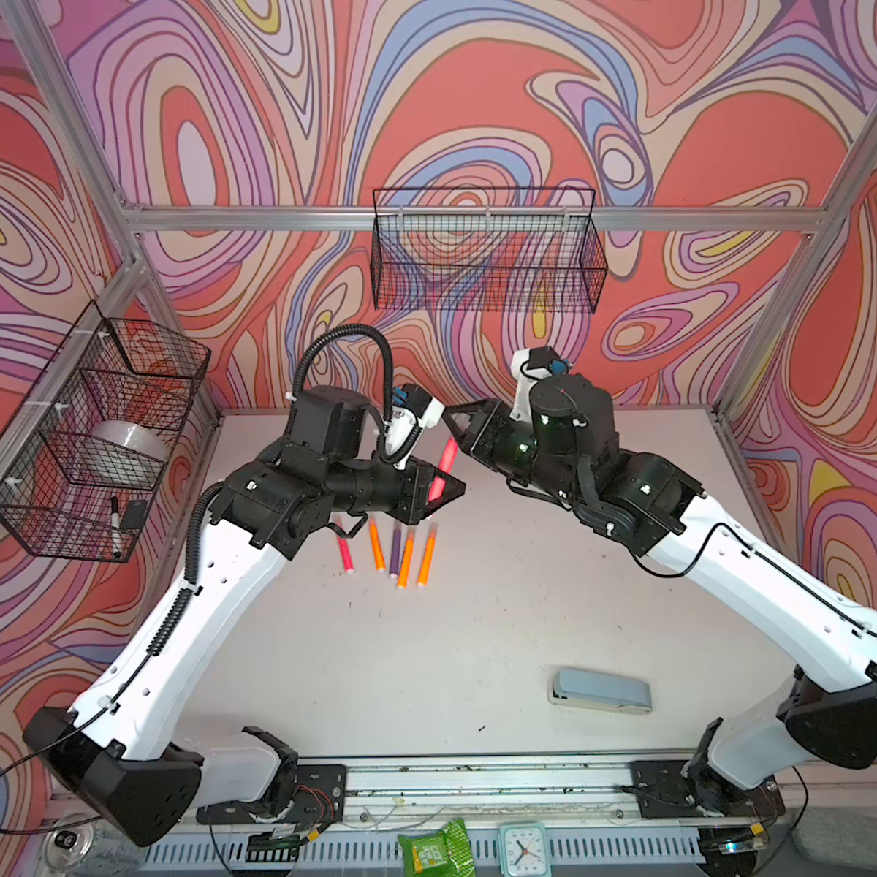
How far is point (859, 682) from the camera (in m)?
0.409
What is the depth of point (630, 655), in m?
0.885
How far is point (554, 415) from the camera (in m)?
0.463
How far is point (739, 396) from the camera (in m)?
1.235
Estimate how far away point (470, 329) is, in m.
1.136
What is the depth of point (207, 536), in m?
0.446
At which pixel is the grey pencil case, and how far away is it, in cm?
(596, 689), 79.9 cm
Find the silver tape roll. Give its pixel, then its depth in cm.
(128, 452), 71.3 cm
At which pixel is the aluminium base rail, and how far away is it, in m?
(590, 810), 0.734 m
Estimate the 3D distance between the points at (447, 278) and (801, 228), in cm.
63.2
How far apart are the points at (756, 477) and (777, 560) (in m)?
0.834
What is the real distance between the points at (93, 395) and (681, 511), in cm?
80.6
